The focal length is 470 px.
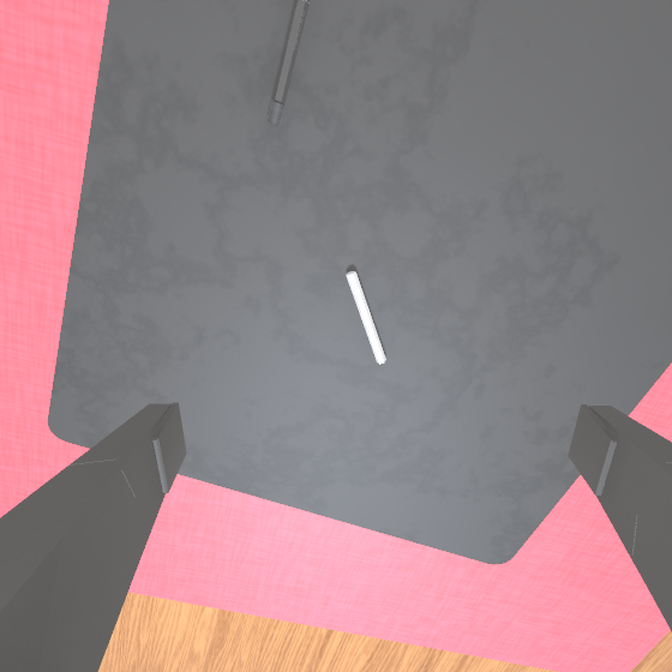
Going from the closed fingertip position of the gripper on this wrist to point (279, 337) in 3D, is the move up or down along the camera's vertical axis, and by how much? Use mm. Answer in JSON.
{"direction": "up", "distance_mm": 23}

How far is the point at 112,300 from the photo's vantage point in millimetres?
332

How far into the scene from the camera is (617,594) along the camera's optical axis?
471 mm

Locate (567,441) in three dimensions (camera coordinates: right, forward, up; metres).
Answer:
(0.188, 0.384, -0.085)

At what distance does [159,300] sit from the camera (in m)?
0.332

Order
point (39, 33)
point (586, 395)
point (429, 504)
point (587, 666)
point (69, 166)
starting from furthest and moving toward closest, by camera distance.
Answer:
point (587, 666) > point (429, 504) > point (586, 395) > point (69, 166) > point (39, 33)

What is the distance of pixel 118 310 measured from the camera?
335 mm

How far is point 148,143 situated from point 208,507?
0.302 meters

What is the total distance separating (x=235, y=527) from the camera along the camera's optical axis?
1.420 feet

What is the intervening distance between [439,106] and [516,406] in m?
0.226

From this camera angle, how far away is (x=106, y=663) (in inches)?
82.90

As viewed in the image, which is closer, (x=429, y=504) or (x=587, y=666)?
(x=429, y=504)

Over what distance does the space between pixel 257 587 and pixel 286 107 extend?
433mm

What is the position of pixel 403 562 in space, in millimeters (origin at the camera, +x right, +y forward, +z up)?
(65, 452, -217)

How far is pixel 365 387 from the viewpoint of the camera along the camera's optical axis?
1.189 feet

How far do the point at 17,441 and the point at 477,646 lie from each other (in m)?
0.499

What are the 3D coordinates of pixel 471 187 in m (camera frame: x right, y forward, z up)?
(0.085, 0.297, 0.093)

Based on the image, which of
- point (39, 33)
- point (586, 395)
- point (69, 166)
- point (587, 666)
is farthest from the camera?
point (587, 666)

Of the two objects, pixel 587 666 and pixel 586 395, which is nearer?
pixel 586 395

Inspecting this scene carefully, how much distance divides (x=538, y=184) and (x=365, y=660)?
235.4 cm

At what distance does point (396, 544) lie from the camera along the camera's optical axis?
441mm

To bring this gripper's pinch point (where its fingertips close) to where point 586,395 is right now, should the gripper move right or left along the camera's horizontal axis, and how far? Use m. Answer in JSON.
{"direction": "right", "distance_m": 0.183}

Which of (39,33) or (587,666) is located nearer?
(39,33)

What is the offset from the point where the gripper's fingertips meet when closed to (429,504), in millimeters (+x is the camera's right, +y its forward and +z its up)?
(71, 294, -125)

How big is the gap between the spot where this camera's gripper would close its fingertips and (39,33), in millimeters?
298

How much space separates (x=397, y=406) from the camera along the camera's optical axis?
370 mm

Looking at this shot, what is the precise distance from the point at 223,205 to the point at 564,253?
0.744ft
